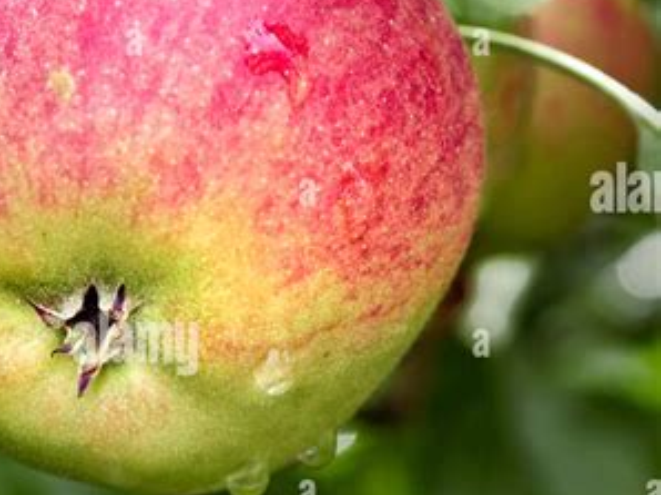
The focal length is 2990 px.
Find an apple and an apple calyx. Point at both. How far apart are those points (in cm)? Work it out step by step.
Apple: at (156, 160), depth ≈ 31.8 cm
Apple calyx: at (89, 329), depth ≈ 33.5 cm
Offset across the image ≈ 1.9 cm
Depth offset = 33.5 - 31.8 = 1.7 cm
Straight-line distance = sqrt(offset across the image^2 + depth offset^2) = sqrt(1.9^2 + 1.7^2) = 2.5 cm
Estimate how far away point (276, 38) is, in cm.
32.4
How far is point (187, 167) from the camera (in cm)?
31.8
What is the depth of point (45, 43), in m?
0.321
